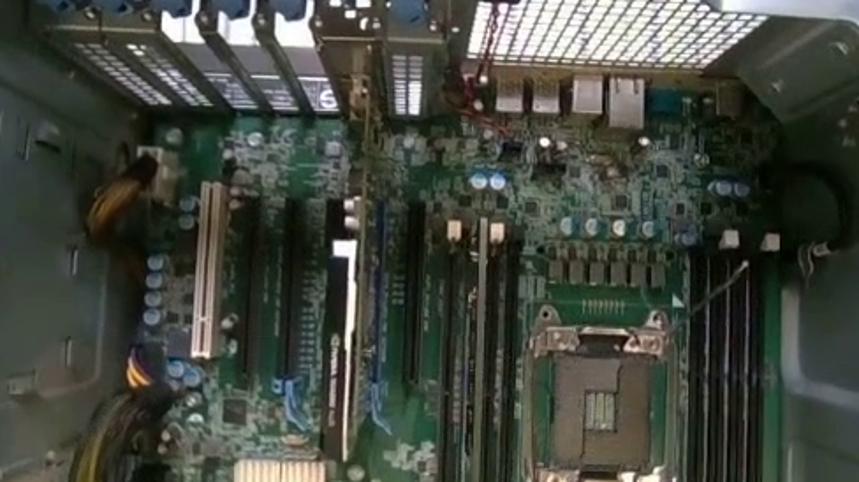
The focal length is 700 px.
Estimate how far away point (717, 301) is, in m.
0.35
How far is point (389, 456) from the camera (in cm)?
34.4
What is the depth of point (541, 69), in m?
0.32
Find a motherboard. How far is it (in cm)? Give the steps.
Location: (506, 303)
Endpoints: (159, 362), (779, 341)
Apparent size = √((779 − 159)² + (362 − 341)²) = 620 px
Actual size ≈ 31.1 cm
Depth = focal length × actual size ÷ apparent size = 700 × 31.1 ÷ 620 = 35.1 cm
